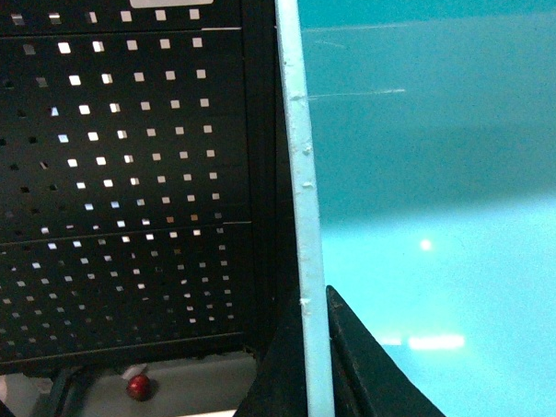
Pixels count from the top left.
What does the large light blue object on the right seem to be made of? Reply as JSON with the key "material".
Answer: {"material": "plastic"}
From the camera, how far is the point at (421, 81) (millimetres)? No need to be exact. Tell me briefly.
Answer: Roughly 179 millimeters.
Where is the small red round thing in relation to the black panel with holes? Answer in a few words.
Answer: Below the panel
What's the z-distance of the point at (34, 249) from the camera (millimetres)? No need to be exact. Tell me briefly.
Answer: The depth is 569 millimeters.
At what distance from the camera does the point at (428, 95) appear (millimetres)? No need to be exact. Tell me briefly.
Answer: Approximately 179 millimeters.
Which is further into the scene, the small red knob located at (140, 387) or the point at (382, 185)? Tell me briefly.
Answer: The small red knob located at (140, 387), by depth.
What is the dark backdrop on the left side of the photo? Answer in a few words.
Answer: A black panel with rows of holes
